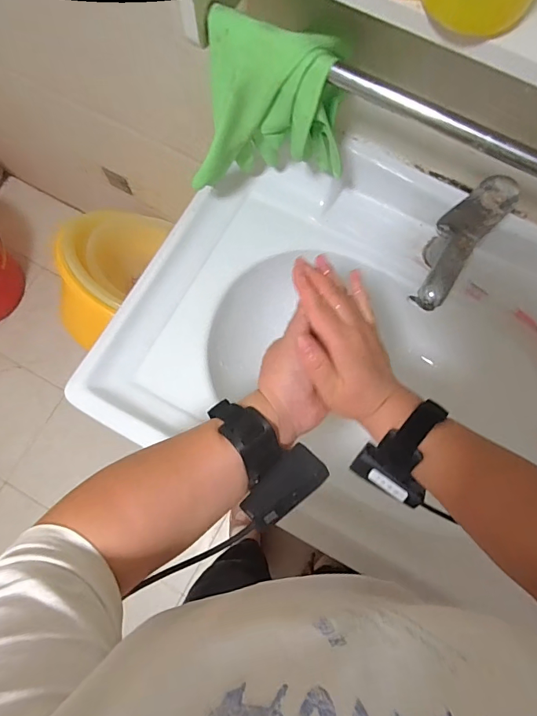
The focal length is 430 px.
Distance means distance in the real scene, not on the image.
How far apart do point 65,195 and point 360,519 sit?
4.264 feet

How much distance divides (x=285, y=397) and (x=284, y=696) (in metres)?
0.204

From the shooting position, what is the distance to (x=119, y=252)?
3.313 feet

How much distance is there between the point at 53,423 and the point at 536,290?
1.317 m

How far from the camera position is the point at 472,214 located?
0.424m

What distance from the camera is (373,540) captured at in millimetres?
503

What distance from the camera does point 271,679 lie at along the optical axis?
0.681ft

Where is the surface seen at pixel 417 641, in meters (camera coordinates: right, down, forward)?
(0.083, 0.157, 0.239)

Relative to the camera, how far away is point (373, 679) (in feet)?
0.709

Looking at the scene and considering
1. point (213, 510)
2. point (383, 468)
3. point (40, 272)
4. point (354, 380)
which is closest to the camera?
point (213, 510)

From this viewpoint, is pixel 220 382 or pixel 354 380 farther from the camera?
pixel 220 382

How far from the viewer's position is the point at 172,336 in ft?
1.874

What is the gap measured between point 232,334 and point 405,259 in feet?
0.852

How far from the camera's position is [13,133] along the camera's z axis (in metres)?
1.214

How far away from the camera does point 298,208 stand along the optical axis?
0.605m

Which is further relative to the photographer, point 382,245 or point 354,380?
point 382,245

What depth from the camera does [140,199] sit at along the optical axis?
106.1cm

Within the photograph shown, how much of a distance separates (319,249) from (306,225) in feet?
0.127

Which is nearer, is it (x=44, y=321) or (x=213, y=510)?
(x=213, y=510)

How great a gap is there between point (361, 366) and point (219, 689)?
25.0 centimetres

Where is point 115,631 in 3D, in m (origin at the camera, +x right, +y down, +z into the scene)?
(-0.090, 0.161, 0.253)

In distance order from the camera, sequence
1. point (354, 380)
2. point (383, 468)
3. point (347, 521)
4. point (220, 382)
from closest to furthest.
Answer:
1. point (354, 380)
2. point (383, 468)
3. point (347, 521)
4. point (220, 382)

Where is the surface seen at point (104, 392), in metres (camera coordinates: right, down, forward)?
(-0.201, 0.042, 0.528)
